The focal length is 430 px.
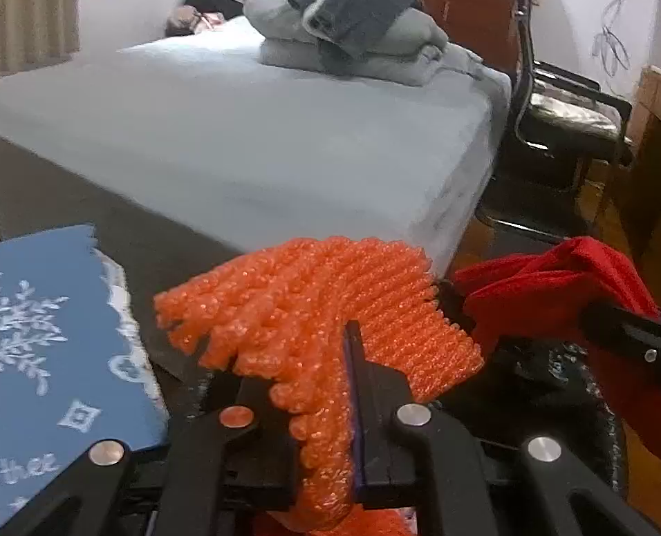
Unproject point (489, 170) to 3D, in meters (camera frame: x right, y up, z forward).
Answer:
(0.611, 0.362, 1.512)

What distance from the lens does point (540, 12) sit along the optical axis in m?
1.775

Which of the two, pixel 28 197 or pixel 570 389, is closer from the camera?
pixel 570 389

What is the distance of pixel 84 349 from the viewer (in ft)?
1.007

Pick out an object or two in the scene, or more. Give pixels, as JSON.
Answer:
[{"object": "orange foam net", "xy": [322, 328]}]

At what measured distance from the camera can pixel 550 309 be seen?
0.529 ft

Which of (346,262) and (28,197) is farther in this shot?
(28,197)

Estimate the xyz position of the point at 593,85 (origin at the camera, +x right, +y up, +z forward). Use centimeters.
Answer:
(119.5, 78.5, 150.1)

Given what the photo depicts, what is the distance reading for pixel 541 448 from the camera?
2.70 inches

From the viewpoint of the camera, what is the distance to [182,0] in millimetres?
2418

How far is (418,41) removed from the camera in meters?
1.311

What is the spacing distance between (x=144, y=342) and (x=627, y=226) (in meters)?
2.035

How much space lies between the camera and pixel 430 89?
135.5cm

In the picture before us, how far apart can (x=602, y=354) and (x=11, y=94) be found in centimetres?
153.6

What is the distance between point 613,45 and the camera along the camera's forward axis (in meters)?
1.664

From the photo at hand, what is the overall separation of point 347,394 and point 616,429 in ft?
0.960

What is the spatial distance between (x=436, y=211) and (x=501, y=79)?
1.410m
